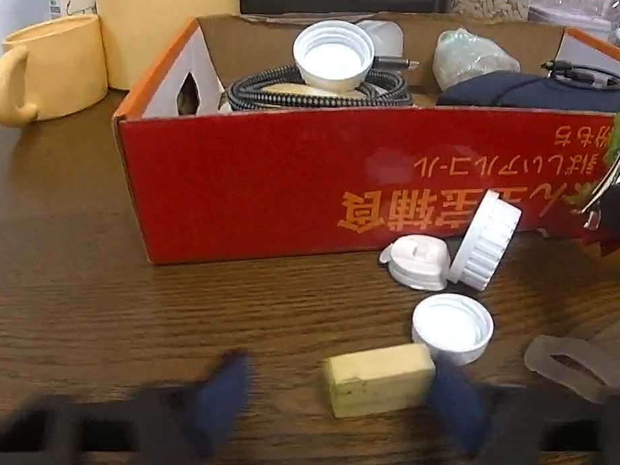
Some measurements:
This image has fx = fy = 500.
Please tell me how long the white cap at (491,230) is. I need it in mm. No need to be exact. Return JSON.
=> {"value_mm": 36}
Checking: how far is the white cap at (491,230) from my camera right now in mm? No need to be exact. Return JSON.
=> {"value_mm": 182}
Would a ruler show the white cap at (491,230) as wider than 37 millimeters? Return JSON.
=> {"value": false}
